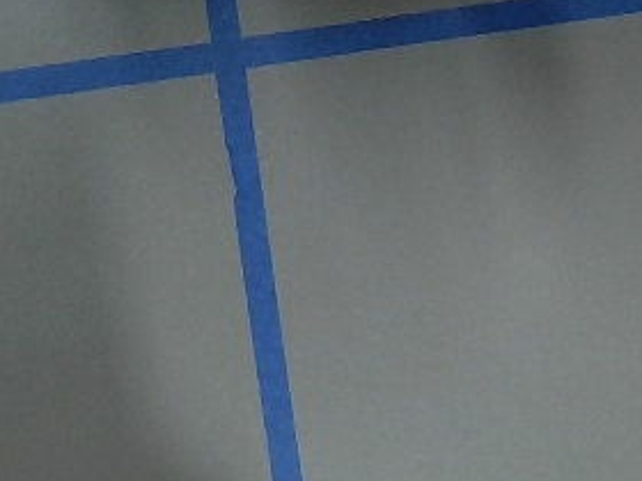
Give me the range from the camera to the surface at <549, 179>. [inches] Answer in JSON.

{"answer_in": 13.7}

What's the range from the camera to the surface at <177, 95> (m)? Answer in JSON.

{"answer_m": 0.348}

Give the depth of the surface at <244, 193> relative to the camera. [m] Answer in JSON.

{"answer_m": 0.348}

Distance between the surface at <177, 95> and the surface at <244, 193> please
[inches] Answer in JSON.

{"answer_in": 1.5}

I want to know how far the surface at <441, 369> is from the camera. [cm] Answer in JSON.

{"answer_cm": 34.8}

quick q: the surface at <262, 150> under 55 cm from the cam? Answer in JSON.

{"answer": true}

